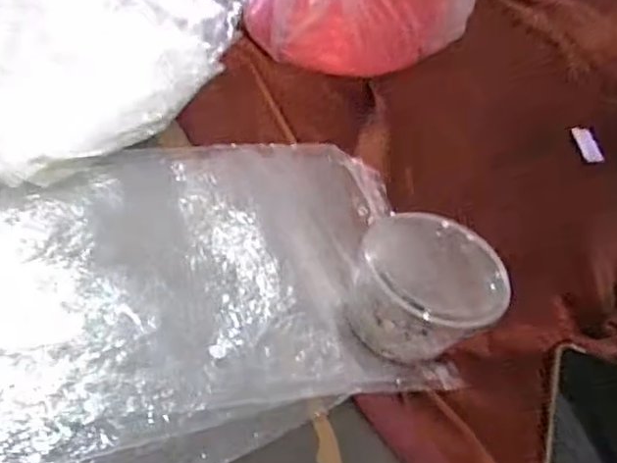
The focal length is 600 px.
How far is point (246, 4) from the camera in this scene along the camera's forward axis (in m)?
0.877

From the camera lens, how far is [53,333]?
0.465m

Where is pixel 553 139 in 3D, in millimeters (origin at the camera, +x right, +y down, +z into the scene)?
(295, -106, 884)

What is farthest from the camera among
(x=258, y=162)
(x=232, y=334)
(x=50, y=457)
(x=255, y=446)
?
(x=258, y=162)

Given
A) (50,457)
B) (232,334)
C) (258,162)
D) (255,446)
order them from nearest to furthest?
1. (50,457)
2. (255,446)
3. (232,334)
4. (258,162)

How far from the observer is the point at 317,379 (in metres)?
0.490

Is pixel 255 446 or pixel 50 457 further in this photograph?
pixel 255 446

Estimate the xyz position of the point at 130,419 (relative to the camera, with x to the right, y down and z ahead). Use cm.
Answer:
(-13.5, 14.2, 42.7)

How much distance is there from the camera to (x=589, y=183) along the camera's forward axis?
2.650 feet

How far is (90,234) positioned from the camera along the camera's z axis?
0.544 metres

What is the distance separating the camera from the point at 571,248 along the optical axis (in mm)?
713

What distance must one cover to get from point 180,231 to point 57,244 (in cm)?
11.7

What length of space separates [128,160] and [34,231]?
0.451 feet

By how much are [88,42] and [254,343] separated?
0.362 meters

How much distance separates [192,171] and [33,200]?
167 millimetres

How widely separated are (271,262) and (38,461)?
277 millimetres

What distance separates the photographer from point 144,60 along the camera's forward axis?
2.032 feet

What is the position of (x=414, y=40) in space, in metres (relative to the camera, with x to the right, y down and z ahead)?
(0.127, -0.249, 0.919)

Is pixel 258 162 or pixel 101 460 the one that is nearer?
pixel 101 460

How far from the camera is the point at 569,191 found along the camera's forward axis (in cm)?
80.4

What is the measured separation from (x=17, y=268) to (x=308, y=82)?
47.6 centimetres

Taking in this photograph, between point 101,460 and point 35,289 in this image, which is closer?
point 101,460

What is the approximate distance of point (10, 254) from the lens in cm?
50.4
